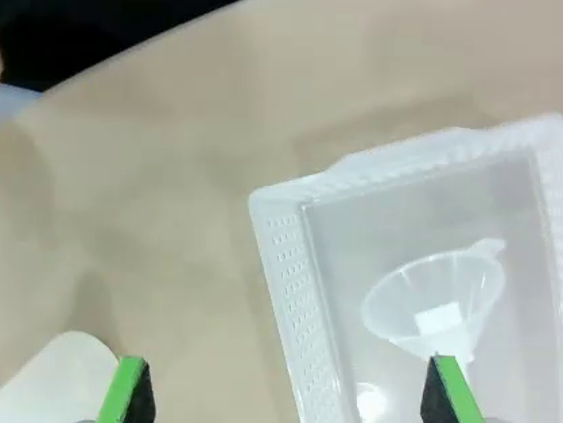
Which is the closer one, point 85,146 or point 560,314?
point 560,314

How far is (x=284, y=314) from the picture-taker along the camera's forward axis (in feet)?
1.067

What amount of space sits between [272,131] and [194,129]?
2.87 inches

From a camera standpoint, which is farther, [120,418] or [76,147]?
[76,147]

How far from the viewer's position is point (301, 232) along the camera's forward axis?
381 mm

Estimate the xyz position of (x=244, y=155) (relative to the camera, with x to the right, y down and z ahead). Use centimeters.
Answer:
(-3.1, -4.7, 41.2)

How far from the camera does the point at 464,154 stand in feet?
1.157

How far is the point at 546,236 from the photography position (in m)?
0.339

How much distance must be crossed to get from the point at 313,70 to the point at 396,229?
14.5 cm

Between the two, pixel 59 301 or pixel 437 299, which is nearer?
pixel 437 299

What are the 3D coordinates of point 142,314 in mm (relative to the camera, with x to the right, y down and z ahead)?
(-133, 98, 447)

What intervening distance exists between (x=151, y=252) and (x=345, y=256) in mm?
180

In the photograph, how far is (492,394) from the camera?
35.2 centimetres

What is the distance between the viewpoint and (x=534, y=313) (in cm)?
34.2

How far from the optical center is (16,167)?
0.493m

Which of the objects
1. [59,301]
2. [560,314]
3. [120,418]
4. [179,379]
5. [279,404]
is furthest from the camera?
[59,301]

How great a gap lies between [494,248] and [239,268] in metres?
0.211

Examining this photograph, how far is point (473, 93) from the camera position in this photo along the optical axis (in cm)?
35.4

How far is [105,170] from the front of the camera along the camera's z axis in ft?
1.493

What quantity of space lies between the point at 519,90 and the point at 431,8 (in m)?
0.096

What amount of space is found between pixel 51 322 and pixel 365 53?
1.365 ft

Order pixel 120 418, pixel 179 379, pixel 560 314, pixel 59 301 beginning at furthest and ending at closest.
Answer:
pixel 59 301
pixel 179 379
pixel 560 314
pixel 120 418

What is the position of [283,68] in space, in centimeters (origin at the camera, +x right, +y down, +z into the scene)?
(0.2, -12.0, 40.0)
